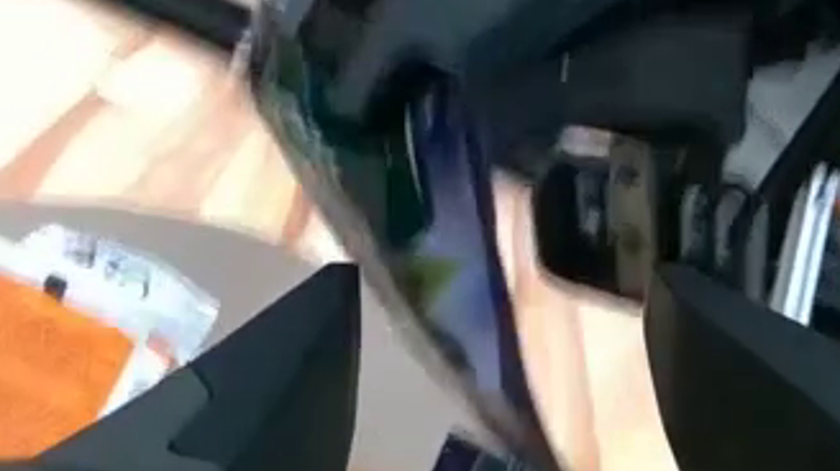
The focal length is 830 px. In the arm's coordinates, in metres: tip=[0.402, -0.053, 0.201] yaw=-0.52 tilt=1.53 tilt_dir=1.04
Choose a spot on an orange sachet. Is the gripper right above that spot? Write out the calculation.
Orange sachet: pixel (19, 362)
Going straight down, the gripper lands at: (508, 305)
Offset right in the image ≈ -0.078 m
Offset up in the image ≈ 0.096 m, ignoring height (the point only appears below the landing spot because of the viewpoint)
Image right, in the arm's axes = (cos(yaw), sin(yaw)) = (cos(-0.52), sin(-0.52)) = (0.868, -0.497)
Image up, in the arm's axes = (-sin(yaw), cos(yaw)) = (0.497, 0.868)
Move = offset right × image right + offset up × image up = -0.078 × (0.868, -0.497) + 0.096 × (0.497, 0.868) = (-0.020, 0.122) m
New position = tip + move = (0.402, -0.053) + (-0.020, 0.122) = (0.382, 0.069) m
Length of the move = √((-0.020)² + 0.122²) = 0.124 m
Lined up (within 0.02 m)? 0.124 ≥ 0.02, so no
